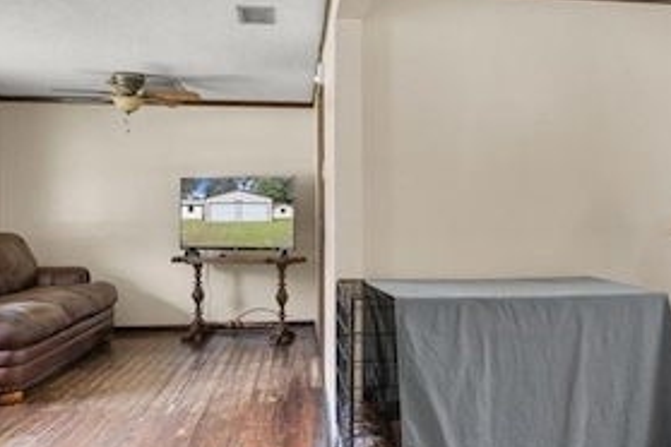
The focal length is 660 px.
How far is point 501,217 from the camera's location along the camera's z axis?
335 centimetres

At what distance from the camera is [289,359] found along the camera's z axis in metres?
5.69

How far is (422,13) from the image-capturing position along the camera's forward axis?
332 cm

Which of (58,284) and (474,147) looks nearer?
(474,147)

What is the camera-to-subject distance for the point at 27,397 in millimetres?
4649

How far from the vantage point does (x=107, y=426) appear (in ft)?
12.9

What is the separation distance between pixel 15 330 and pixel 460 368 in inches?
127

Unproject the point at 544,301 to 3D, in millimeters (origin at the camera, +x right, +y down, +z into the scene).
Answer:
(854, 315, 2570)

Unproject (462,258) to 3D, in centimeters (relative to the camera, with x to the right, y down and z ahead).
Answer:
(67, 18, 334)

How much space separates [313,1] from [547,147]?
5.01 feet

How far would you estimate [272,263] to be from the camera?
674 centimetres

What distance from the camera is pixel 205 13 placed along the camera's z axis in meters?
4.01

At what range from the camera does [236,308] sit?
7052mm

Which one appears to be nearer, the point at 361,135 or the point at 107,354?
the point at 361,135

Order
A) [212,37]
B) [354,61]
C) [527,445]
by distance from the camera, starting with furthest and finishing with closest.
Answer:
[212,37] → [354,61] → [527,445]

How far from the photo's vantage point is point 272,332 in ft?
22.1

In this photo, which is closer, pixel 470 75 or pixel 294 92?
pixel 470 75

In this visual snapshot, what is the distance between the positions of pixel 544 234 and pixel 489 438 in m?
1.23

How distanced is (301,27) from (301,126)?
288 centimetres

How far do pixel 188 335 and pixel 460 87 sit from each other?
4.23 m

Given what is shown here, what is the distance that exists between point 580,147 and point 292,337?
388 cm

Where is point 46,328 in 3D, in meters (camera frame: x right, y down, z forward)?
(-1.96, 0.73, 4.88)

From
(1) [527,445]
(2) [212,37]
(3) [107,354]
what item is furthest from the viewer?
(3) [107,354]
